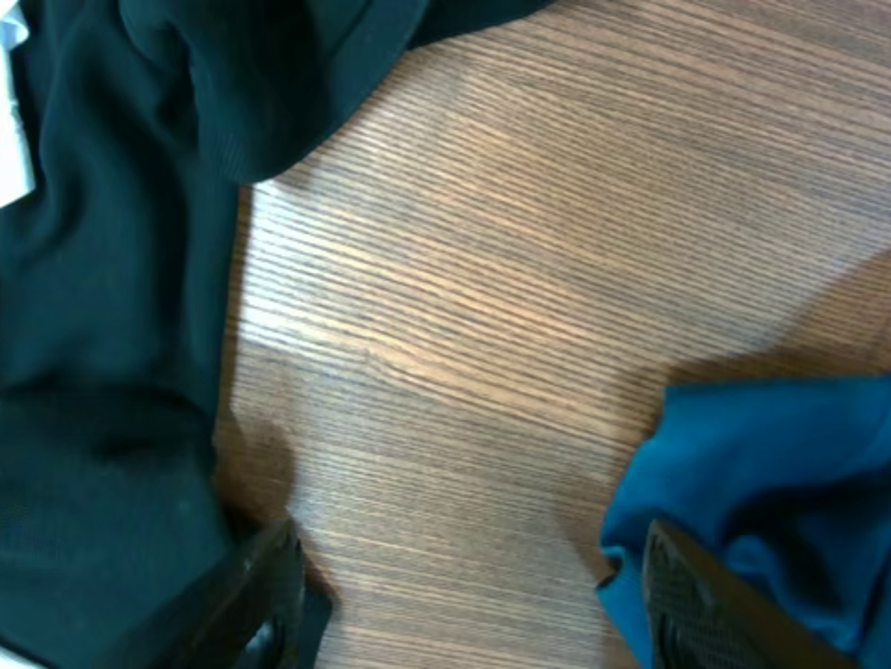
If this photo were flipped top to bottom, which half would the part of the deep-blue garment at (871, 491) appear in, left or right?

right

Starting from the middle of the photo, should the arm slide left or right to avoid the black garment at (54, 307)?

right

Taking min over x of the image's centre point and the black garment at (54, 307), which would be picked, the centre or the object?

the object

